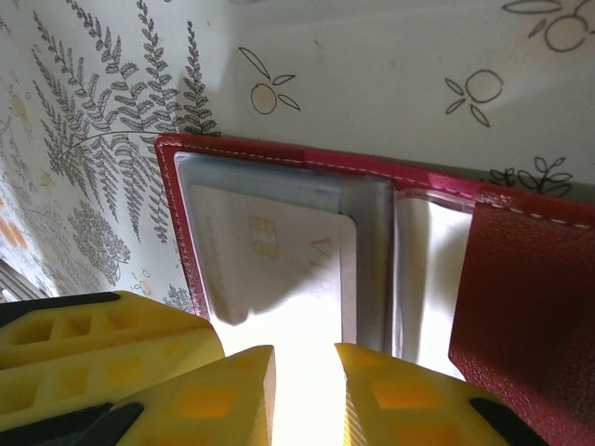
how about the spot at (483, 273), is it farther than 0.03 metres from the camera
Yes
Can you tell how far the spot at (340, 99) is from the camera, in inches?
About 3.2 inches
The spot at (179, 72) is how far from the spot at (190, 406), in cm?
About 9.1 centimetres
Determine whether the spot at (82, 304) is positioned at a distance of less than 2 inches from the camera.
No
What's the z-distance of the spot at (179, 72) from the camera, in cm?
About 10.8 centimetres
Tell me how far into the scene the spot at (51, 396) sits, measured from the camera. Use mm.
About 87 millimetres
